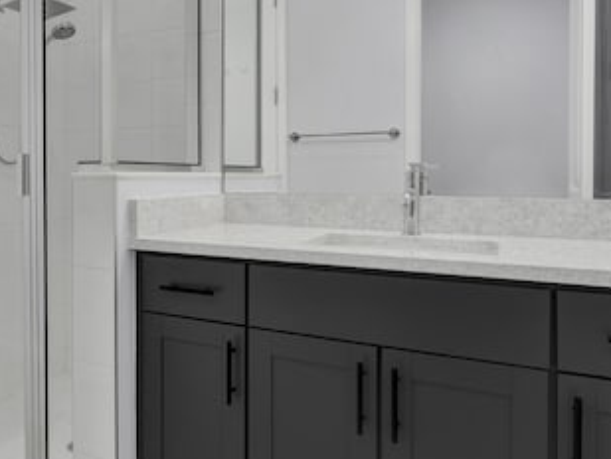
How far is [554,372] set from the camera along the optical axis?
1248 millimetres

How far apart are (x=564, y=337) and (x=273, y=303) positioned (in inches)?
23.1

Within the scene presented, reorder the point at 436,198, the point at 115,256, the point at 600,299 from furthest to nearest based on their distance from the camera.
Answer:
the point at 436,198
the point at 115,256
the point at 600,299

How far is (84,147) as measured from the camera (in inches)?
63.3

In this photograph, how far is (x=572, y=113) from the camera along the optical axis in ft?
5.73

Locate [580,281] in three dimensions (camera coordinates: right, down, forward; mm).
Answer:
(488, 90, 1210)

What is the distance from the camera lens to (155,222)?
1.58 metres

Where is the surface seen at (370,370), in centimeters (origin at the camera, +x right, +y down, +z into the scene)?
(13, 31, 136)

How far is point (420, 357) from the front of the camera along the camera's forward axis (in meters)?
1.32

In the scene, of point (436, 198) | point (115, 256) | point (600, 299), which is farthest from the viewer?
point (436, 198)

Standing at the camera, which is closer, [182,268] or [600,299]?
[600,299]

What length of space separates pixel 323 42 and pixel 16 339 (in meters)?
1.37

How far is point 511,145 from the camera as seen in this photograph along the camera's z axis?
1.80 meters

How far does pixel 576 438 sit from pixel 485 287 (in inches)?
11.9

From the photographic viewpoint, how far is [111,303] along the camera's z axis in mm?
1486

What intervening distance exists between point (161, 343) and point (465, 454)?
0.75m

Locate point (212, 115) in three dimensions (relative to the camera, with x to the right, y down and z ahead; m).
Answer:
(-0.34, -0.41, 2.03)

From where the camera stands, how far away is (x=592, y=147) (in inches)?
68.7

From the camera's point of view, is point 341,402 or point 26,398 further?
point 26,398

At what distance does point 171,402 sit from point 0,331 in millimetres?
646

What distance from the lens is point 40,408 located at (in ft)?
5.49

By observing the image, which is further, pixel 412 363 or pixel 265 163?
pixel 265 163

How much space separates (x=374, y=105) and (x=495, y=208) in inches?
18.2
